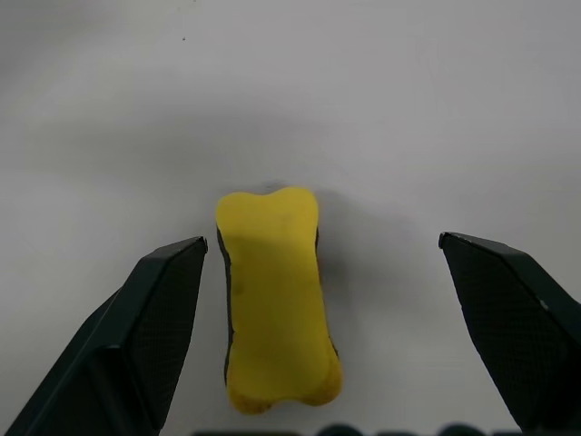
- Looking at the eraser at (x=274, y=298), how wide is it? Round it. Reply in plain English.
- Roughly 3 cm.
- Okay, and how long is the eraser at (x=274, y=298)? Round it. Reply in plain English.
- Best guess, 7 cm.
